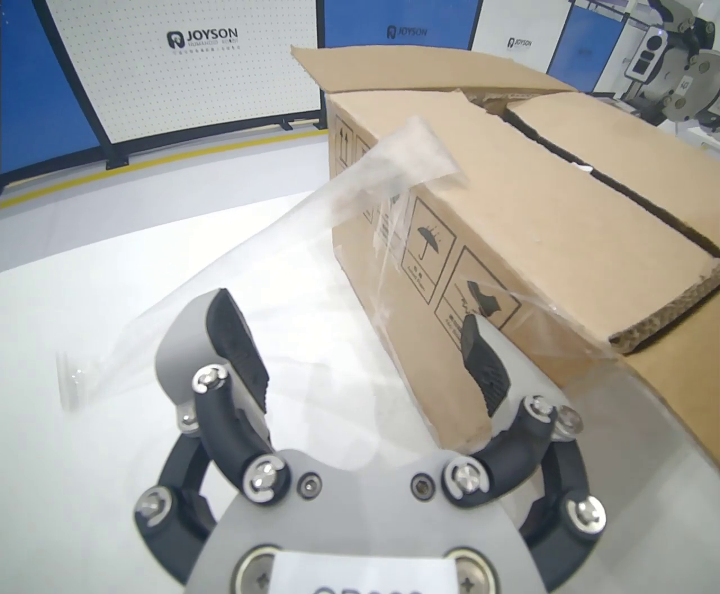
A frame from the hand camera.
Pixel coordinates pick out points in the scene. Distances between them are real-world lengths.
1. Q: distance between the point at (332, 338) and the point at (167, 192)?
~181.4 cm
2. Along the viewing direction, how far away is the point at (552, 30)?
Roughly 264.4 cm.
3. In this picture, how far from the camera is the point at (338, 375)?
Close to 23.1 cm.
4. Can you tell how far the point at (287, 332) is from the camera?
Somewhere near 25.4 cm.
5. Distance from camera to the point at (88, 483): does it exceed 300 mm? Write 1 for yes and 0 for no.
0
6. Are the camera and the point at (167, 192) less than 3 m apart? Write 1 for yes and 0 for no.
1
